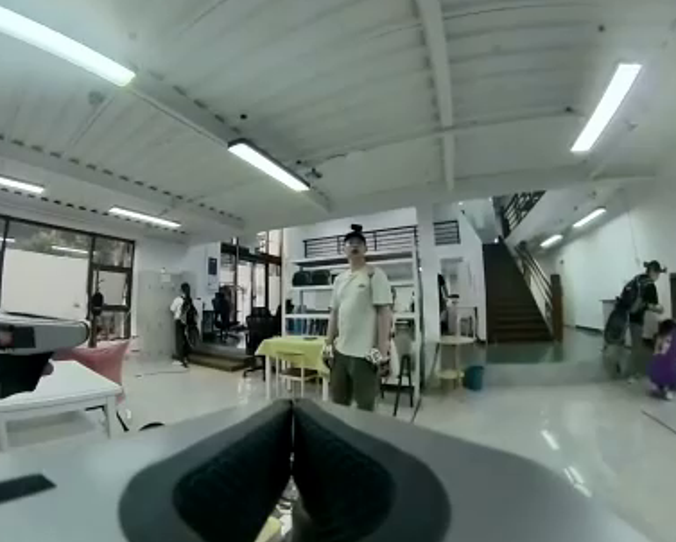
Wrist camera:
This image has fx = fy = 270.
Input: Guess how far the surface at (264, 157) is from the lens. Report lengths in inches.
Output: 89.4 inches.
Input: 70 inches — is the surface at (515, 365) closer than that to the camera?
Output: No.
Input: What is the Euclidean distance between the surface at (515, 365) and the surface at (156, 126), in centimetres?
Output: 492.8 centimetres.
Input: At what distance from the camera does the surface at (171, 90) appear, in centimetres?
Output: 165.6 centimetres.
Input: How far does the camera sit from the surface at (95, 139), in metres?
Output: 1.996 metres.
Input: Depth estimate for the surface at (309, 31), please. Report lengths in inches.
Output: 55.9 inches.
